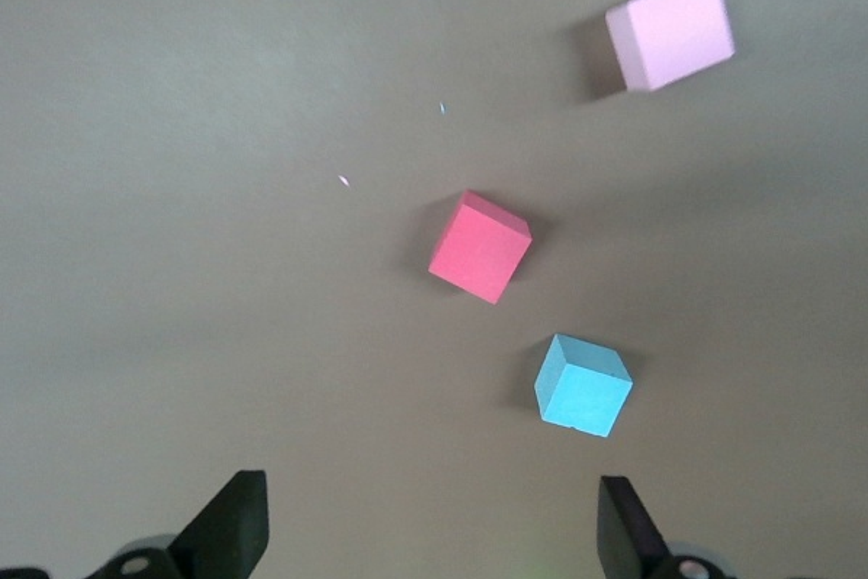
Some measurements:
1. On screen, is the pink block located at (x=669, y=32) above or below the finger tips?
above
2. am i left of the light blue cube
yes
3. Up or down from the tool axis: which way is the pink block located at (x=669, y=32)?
up
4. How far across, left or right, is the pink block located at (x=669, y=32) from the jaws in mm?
right by 145
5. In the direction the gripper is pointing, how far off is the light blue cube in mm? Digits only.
313
